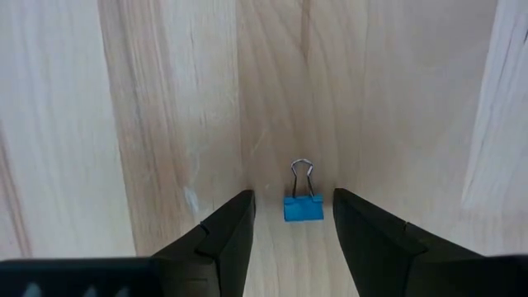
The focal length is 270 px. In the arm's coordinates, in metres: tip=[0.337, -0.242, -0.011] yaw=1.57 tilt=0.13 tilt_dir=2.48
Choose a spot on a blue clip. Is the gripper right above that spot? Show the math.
Blue clip: pixel (303, 206)
Spot straight below the gripper: (290, 197)
Gap right in the picture ≈ 0.003 m
Gap up in the picture ≈ 0.000 m
Picture right, in the arm's axes = (cos(yaw), sin(yaw)) = (cos(1.57), sin(1.57)) = (0.001, 1.000)
Picture up, in the arm's axes = (-sin(yaw), cos(yaw)) = (-1.000, 0.001)
Move = gap right × picture right + gap up × picture up = 0.003 × (0.001, 1.000) + 0.000 × (-1.000, 0.001) = (0.000, 0.003) m
Goal = tip + move = (0.337, -0.242) + (0.000, 0.003) = (0.337, -0.239) m
Distance to move = √(0.000² + 0.003²) = 0.003 m
Lined up (within 0.02 m)? 0.003 < 0.02, so yes
